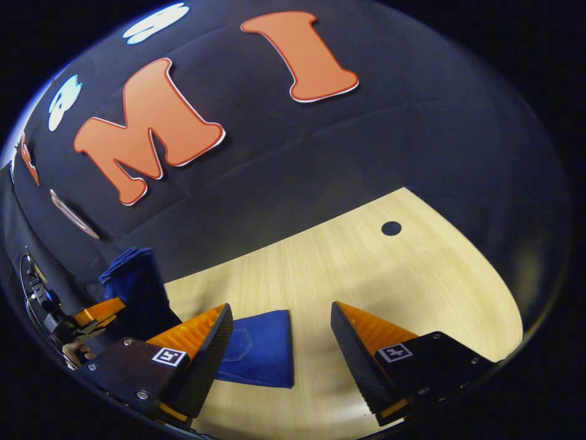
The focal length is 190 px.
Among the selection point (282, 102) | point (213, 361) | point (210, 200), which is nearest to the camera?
point (213, 361)

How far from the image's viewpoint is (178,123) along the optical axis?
0.254 meters

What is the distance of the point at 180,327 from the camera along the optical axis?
0.083 metres

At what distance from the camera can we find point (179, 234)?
1.443 ft

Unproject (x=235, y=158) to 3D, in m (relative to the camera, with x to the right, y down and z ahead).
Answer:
(-0.113, -0.144, 0.342)

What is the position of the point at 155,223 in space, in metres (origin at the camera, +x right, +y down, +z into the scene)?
(-0.369, 0.001, 0.394)

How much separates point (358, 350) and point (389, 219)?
16.00 inches

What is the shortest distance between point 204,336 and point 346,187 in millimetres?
441

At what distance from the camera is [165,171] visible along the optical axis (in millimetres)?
315

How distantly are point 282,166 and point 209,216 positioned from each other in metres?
0.225

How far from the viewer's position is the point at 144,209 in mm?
357

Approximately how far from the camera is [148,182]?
0.317 metres

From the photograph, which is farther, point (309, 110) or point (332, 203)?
point (332, 203)

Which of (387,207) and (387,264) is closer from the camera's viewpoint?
(387,264)

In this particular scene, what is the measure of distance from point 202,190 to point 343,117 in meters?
0.363

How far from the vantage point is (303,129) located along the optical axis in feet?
1.077

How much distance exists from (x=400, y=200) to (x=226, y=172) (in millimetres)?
449

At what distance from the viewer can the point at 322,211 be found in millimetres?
477

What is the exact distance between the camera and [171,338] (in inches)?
2.67

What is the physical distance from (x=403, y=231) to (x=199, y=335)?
42.7cm

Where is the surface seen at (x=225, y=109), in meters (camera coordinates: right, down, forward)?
(-0.118, -0.243, 0.267)

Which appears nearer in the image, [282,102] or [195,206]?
[282,102]

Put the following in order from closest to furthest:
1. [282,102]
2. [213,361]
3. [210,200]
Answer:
[213,361], [282,102], [210,200]
